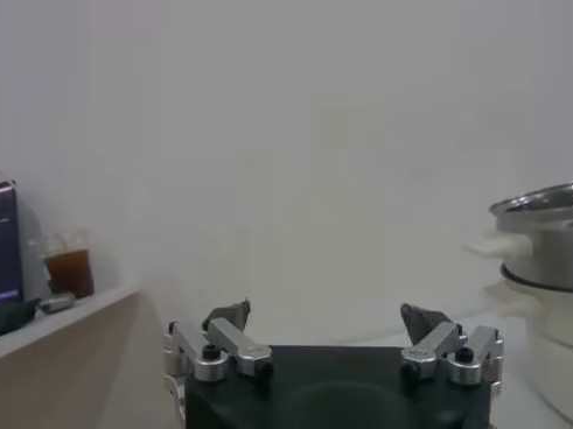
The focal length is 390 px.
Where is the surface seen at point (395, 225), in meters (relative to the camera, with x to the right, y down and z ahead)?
(0.210, 0.021, 0.728)

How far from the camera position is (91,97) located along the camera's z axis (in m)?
0.787

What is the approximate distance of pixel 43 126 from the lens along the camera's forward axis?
803 mm

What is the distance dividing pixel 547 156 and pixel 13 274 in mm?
1044

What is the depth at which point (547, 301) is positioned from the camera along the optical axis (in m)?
0.340

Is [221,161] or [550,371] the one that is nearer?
[550,371]

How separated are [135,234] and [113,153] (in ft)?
0.554

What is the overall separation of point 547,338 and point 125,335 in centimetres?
75.5

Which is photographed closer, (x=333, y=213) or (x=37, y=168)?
(x=333, y=213)

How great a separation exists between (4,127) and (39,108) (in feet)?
0.277

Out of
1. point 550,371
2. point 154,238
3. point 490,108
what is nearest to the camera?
point 550,371

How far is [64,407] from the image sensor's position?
84.1cm

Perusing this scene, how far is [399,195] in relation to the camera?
723 mm

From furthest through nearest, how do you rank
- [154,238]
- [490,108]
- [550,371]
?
[154,238], [490,108], [550,371]

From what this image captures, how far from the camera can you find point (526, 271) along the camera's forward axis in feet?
1.185

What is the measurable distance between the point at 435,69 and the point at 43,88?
77.2 cm

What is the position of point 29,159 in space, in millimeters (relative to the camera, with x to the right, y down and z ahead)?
(-521, -113, 812)

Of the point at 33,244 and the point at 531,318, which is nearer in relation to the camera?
the point at 531,318

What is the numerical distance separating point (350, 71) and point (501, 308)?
0.511 meters

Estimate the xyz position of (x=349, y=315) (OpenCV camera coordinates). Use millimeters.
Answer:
(125, 198, 748)

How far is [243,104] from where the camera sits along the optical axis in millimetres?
751

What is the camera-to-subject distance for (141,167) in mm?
784

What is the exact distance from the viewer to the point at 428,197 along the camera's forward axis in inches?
28.20
